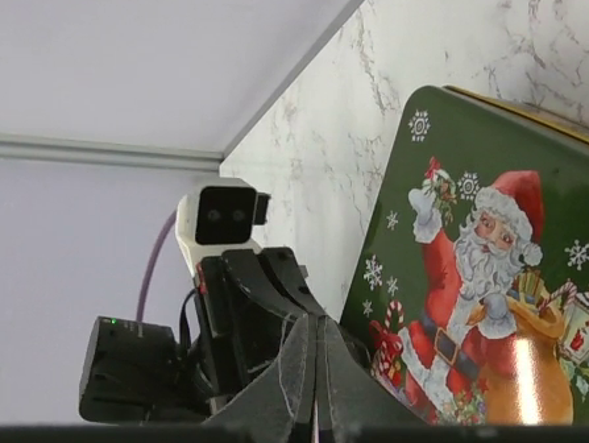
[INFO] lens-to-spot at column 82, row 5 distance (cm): 47.0
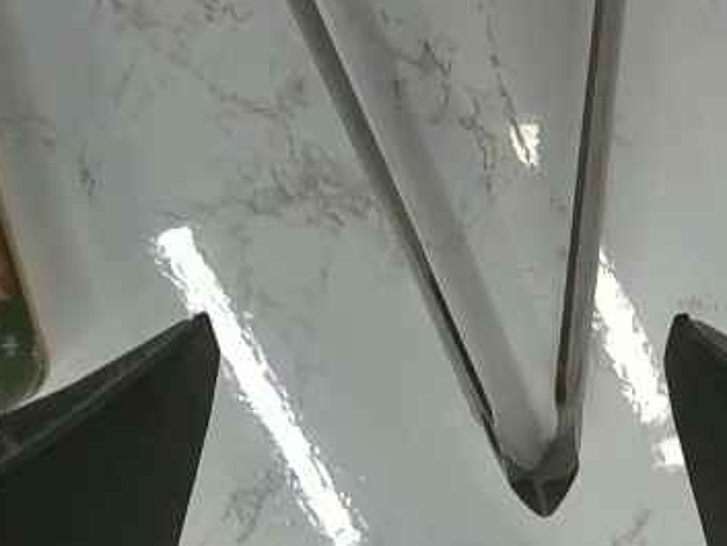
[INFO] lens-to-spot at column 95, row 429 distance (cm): 10.6
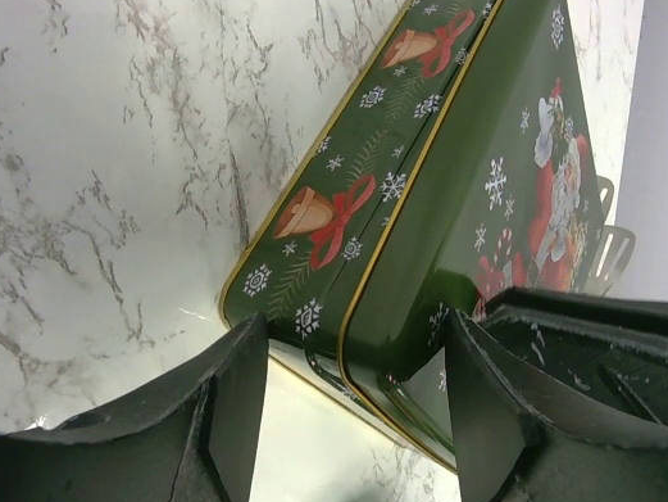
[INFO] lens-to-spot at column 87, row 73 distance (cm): 12.9
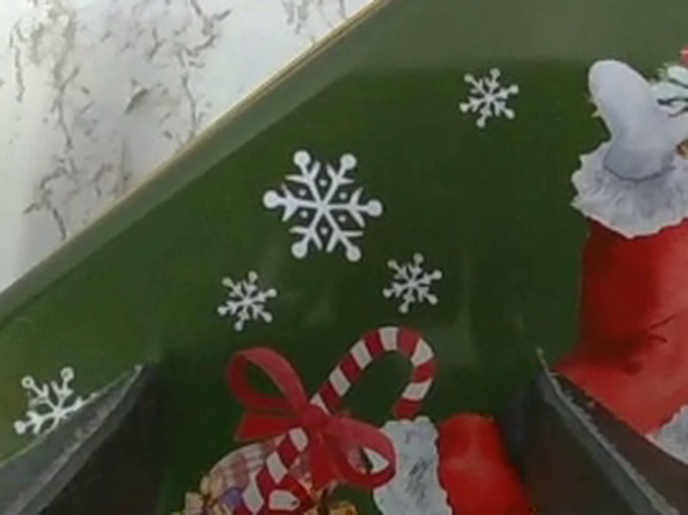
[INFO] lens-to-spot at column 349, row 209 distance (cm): 15.5
